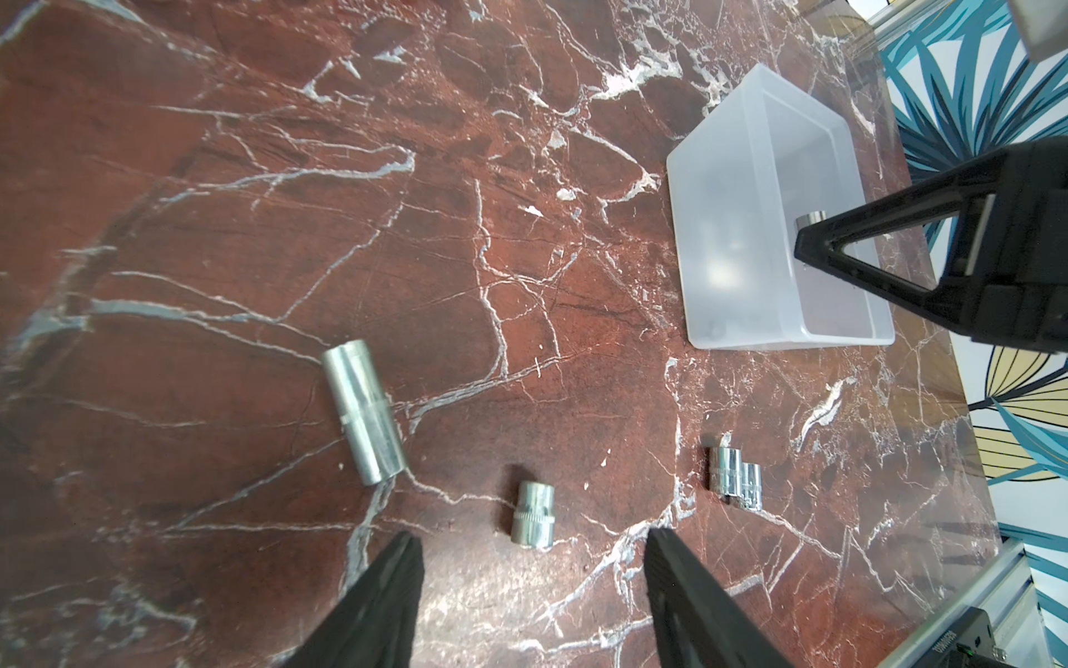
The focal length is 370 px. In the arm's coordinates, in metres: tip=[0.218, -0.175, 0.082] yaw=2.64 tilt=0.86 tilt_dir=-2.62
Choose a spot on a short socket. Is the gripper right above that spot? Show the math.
Short socket: at (535, 515)
Where the gripper would land: (444, 499)
Offset right in the picture ~ 0.035 m
Offset up in the picture ~ -0.007 m
Picture right, in the arm's axes = (cos(yaw), sin(yaw)) = (cos(2.64), sin(2.64)) = (-0.877, 0.481)
Picture up, in the arm's axes = (-sin(yaw), cos(yaw)) = (-0.481, -0.877)
Move = offset right * picture right + offset up * picture up = 0.035 * (-0.877, 0.481) + (-0.007) * (-0.481, -0.877) = (-0.027, 0.023) m
New position = tip + move = (0.218, -0.175) + (-0.027, 0.023) = (0.191, -0.152) m
Length of the move = sqrt((-0.027)**2 + 0.023**2) = 0.035 m
Lined up (within 0.02 m)? 0.035 >= 0.02, so no
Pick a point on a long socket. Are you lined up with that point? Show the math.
Long socket: at (366, 412)
Where the gripper would land: (444, 499)
Offset right in the picture ~ -0.034 m
Offset up in the picture ~ 0.031 m
Picture right, in the arm's axes = (cos(yaw), sin(yaw)) = (cos(2.64), sin(2.64)) = (-0.877, 0.481)
Picture up, in the arm's axes = (-sin(yaw), cos(yaw)) = (-0.481, -0.877)
Move = offset right * picture right + offset up * picture up = -0.034 * (-0.877, 0.481) + 0.031 * (-0.481, -0.877) = (0.015, -0.044) m
New position = tip + move = (0.218, -0.175) + (0.015, -0.044) = (0.233, -0.219) m
Length of the move = sqrt(0.015**2 + (-0.044)**2) = 0.046 m
Lined up (within 0.02 m)? 0.046 >= 0.02, so no
